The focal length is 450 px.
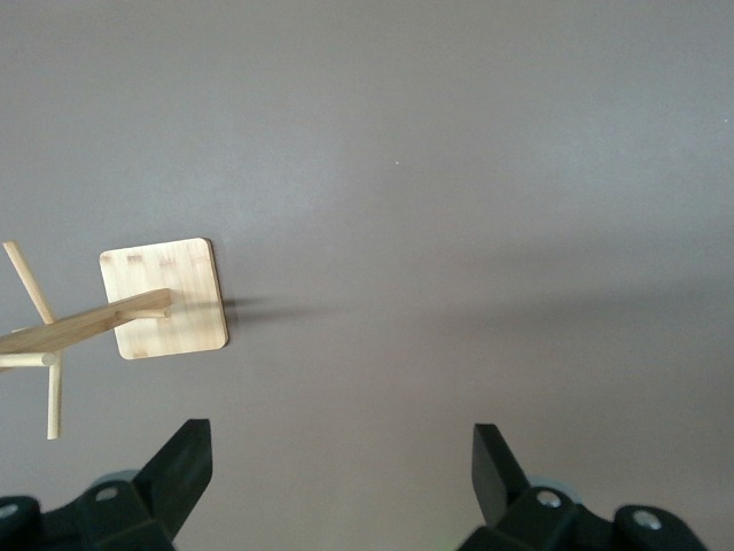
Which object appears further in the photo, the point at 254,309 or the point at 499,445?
the point at 254,309

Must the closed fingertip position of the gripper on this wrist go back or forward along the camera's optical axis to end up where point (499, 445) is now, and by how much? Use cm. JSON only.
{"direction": "back", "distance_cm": 3.2}

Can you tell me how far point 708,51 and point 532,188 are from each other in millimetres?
275

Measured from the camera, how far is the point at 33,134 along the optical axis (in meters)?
0.612

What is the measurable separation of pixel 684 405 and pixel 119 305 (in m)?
0.765

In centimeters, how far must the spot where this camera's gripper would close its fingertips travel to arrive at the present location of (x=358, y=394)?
49.6

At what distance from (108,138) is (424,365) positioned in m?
0.545

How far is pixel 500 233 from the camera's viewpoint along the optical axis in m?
0.608

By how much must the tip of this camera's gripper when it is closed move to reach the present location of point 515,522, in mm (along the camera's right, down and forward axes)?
(42, -10, -69)

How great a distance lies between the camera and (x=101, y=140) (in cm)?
61.0

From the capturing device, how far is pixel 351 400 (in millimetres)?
650

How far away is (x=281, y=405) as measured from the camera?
656mm

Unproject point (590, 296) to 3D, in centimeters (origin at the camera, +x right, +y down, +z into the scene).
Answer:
(30.6, 2.3, 61.6)

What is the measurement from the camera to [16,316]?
2.137 feet

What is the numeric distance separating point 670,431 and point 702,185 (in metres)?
0.349

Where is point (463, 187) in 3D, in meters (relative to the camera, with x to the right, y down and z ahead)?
(0.126, -0.125, 0.602)

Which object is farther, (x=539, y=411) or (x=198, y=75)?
(x=539, y=411)

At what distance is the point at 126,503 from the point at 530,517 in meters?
0.092

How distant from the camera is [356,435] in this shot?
0.658 meters

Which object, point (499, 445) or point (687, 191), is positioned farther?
point (687, 191)

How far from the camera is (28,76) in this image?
23.69 inches

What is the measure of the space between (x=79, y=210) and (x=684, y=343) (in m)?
0.875

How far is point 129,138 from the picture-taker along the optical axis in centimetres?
60.8

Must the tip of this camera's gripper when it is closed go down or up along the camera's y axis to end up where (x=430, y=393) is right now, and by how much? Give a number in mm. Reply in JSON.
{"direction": "down", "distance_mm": 101}

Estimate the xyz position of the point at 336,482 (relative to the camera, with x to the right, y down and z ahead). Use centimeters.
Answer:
(-5.1, 30.6, 67.0)
